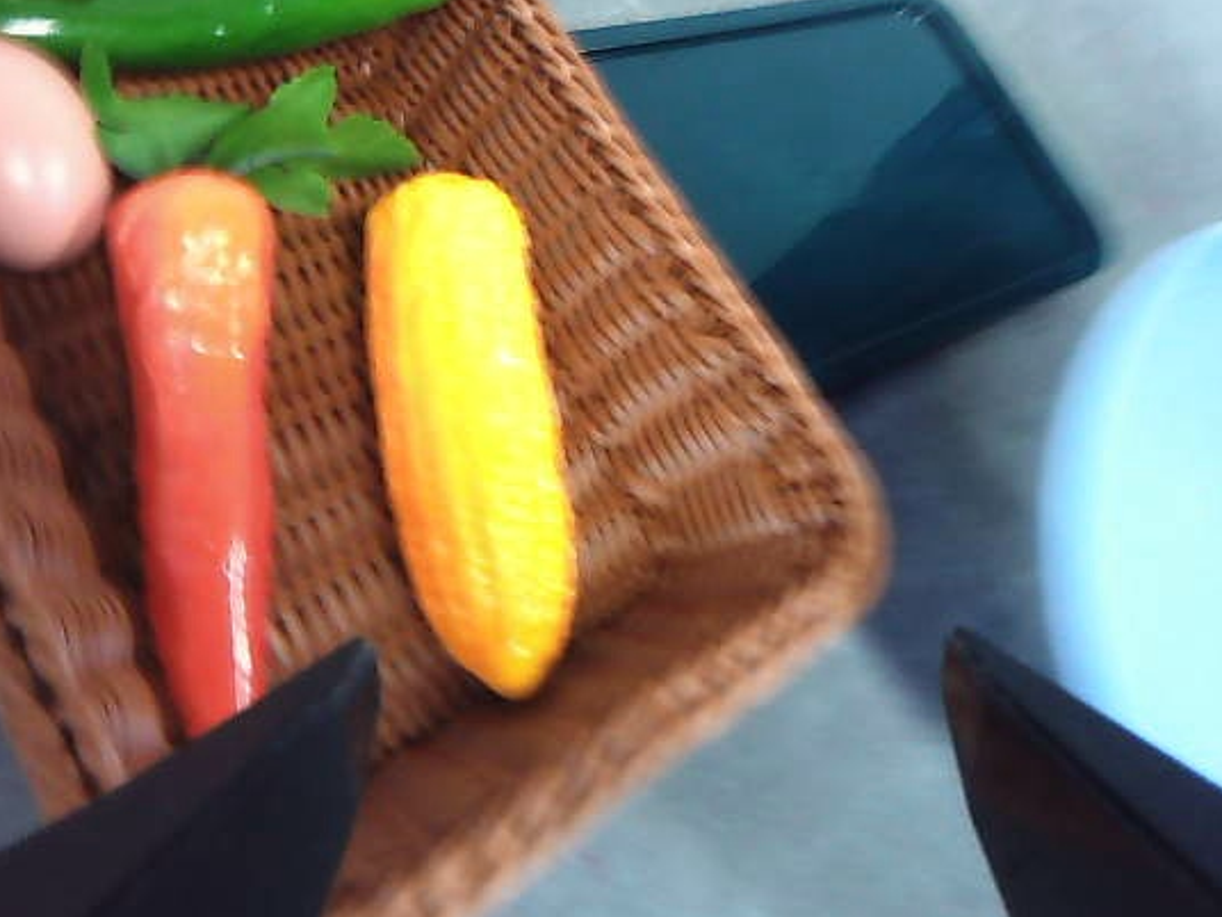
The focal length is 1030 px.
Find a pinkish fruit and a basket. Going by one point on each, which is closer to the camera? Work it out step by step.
Pinkish fruit: at (7, 144), depth: about 24.5 cm
Basket: at (705, 468), depth: about 29.9 cm
Depths: 24.5 < 29.9
Closer: pinkish fruit
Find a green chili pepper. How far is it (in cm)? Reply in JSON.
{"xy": [240, 3], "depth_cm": 29.6}
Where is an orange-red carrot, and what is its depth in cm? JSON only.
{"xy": [199, 439], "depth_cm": 24.0}
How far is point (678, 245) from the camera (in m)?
0.294
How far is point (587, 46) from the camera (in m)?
0.400
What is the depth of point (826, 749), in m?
0.314
